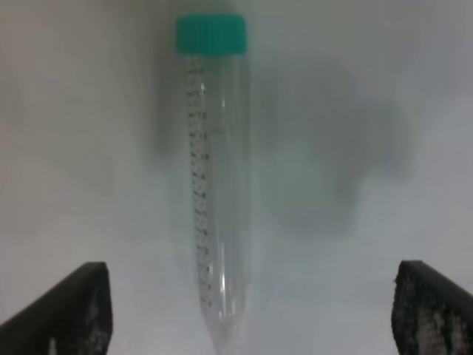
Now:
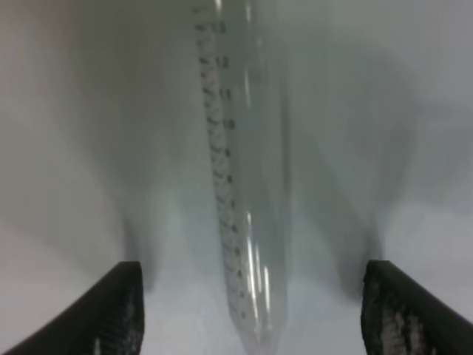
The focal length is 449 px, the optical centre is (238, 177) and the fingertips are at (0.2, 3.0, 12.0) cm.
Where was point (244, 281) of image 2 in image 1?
[211, 275]
